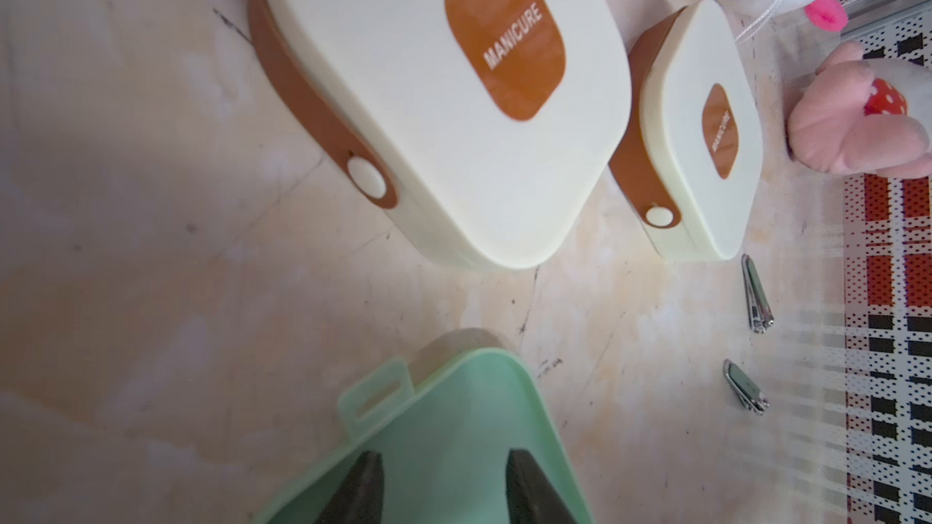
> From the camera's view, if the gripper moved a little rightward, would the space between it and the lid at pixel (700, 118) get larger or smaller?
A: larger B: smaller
B
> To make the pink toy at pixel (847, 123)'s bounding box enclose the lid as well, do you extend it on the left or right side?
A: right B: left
B
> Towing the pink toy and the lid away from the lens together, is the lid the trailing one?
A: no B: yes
B
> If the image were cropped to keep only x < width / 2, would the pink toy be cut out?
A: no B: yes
B
